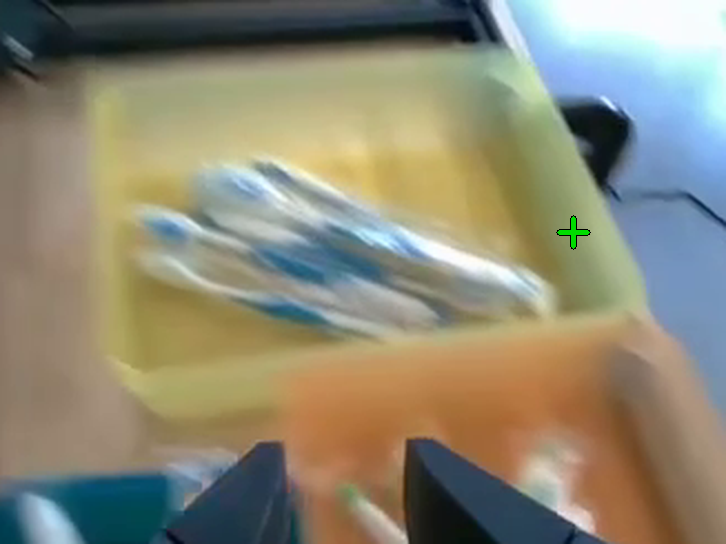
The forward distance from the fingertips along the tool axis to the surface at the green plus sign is 292 mm.
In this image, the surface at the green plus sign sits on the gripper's right.
